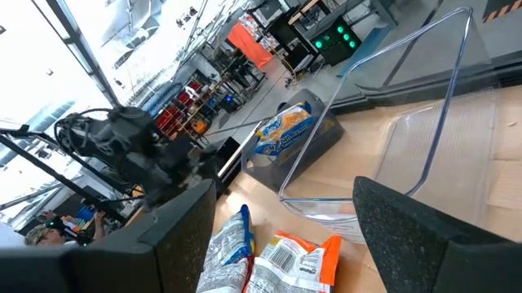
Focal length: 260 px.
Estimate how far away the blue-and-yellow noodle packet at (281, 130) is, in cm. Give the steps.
True size ≈ 13.5 cm
Edge pixels: (255, 151), (310, 109)
Apparent size = √((310 − 255)² + (151 − 109)²) = 69 px
Distance from the camera = focal length × true size ÷ apparent size = 260 × 13.5 ÷ 69 = 50.9 cm
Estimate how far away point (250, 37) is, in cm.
433.5
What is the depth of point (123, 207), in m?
2.206
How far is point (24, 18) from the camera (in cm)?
304.6
